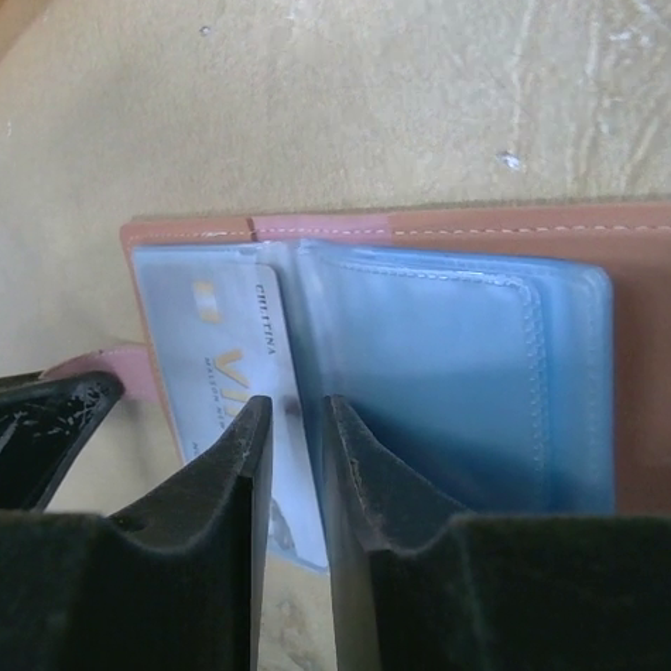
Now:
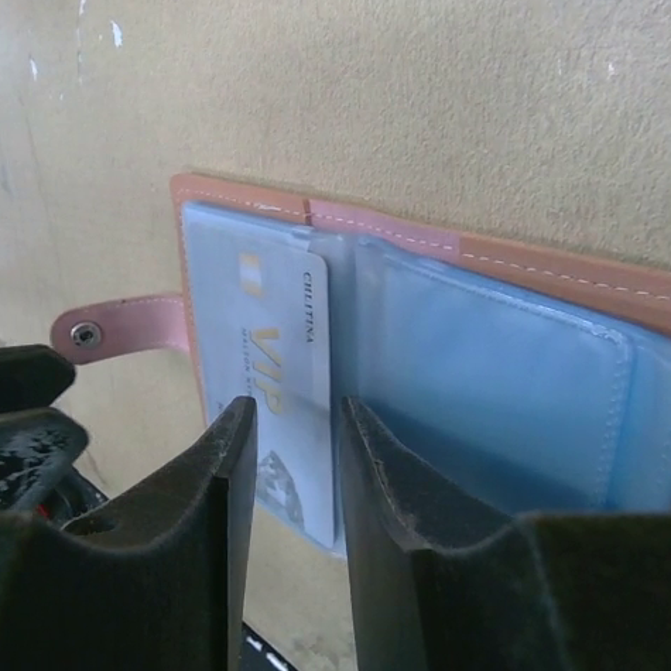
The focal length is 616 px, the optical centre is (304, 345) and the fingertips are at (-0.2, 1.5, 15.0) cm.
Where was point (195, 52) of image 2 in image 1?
[36, 167]
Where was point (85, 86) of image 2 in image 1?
out of view
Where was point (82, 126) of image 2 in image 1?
out of view
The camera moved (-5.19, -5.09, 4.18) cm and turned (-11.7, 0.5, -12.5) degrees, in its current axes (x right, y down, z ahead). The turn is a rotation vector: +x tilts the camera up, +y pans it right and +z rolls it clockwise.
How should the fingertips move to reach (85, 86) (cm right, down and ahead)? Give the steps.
In image 1: out of view, so can't triangulate
Depth by eye ≈ 20.9 cm
Right of the camera = (x - centre x) * depth / focal length = (85 - 304) * 20.9 / 616 = -7.4 cm
Down from the camera = (y - centre y) * depth / focal length = (86 - 345) * 20.9 / 616 = -8.8 cm
Offset = (right, down, depth) - fingertips = (-7.4, -8.8, 20.9) - (-0.2, 1.5, 15.0) = (-7.2, -10.3, 5.9) cm
If I closed now, would that point be between the fingertips? no
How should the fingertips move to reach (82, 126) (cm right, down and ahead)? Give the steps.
In image 1: out of view, so can't triangulate
Depth by eye ≈ 22.2 cm
Right of the camera = (x - centre x) * depth / focal length = (82 - 304) * 22.2 / 616 = -8.0 cm
Down from the camera = (y - centre y) * depth / focal length = (126 - 345) * 22.2 / 616 = -7.9 cm
Offset = (right, down, depth) - fingertips = (-8.0, -7.9, 22.2) - (-0.2, 1.5, 15.0) = (-7.8, -9.4, 7.2) cm
If I closed now, would that point be between the fingertips? no
